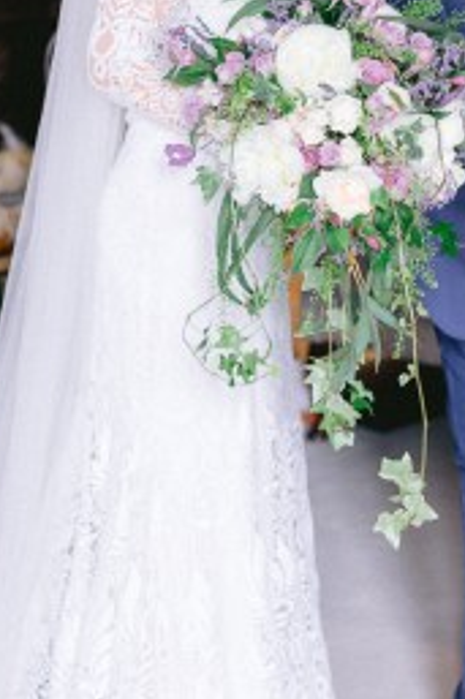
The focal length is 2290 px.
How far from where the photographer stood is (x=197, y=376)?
11.3 ft

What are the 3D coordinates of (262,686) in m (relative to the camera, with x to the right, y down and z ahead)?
(0.05, 0.51, 3.51)

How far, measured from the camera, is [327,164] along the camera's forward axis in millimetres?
2905

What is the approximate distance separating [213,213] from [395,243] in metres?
0.40

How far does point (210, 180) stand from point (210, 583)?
0.70 metres

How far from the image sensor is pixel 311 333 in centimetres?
317

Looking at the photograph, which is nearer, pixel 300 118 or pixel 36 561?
pixel 300 118

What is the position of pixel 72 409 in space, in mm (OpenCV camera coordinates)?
(-242, 90, 3483)

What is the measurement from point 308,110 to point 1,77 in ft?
13.5

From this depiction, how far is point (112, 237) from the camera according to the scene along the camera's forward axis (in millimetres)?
3399

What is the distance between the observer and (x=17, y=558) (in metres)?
3.54

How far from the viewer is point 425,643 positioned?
449 centimetres

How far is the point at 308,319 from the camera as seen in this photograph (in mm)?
3182

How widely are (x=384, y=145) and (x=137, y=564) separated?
32.7 inches

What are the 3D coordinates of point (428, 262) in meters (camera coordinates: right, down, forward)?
(0.29, -0.13, 3.38)

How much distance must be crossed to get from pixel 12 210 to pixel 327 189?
129 inches

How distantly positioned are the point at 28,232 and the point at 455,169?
818 mm

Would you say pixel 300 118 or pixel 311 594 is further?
pixel 311 594

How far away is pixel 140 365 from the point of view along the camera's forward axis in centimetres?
341

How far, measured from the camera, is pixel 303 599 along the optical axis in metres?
3.60

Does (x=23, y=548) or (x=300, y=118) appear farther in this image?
(x=23, y=548)
